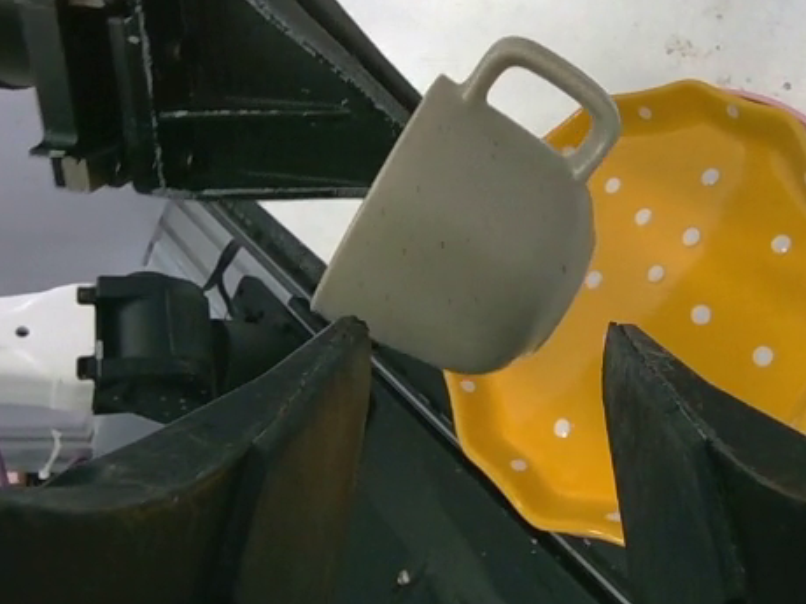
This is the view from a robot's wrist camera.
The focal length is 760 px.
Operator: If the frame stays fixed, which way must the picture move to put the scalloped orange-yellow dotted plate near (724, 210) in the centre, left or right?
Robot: left
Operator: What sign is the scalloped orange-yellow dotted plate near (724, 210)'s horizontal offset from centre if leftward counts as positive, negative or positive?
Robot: negative
